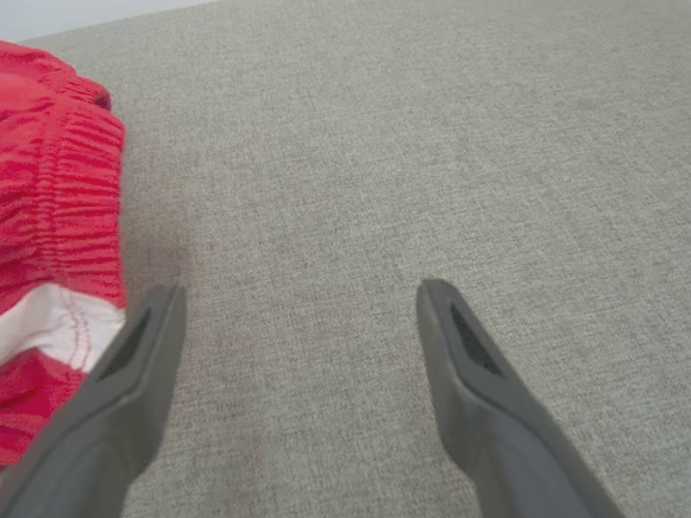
- What's the distance to pixel (x=452, y=31) from the camera position (mm)? No need to be exact. Write numbers in words.
- Three hundred three millimetres
- What's the camera's distance to pixel (x=149, y=36) (mm)? No need to be exact. Write numbers in words.
- Three hundred thirty millimetres
- What's farther from the viewpoint: pixel (x=227, y=391) or pixel (x=653, y=162)?
- Pixel (x=653, y=162)
- which of pixel (x=316, y=160) and pixel (x=528, y=241) does the camera see from farther away
- Pixel (x=316, y=160)
